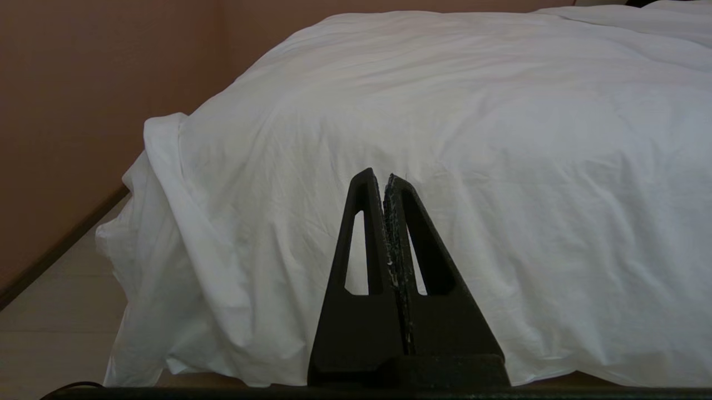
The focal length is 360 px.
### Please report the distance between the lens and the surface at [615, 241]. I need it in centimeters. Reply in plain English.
The depth at the surface at [615, 241] is 50.1 centimeters.

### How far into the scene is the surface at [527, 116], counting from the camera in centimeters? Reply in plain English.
The camera's distance to the surface at [527, 116] comes out to 52.7 centimeters.

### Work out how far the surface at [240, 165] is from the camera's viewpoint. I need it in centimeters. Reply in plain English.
The estimated depth of the surface at [240, 165] from the camera is 52.8 centimeters.

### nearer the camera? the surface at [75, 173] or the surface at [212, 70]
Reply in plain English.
Weighing the surface at [75, 173] against the surface at [212, 70] for camera distance, the nearer is the surface at [75, 173].

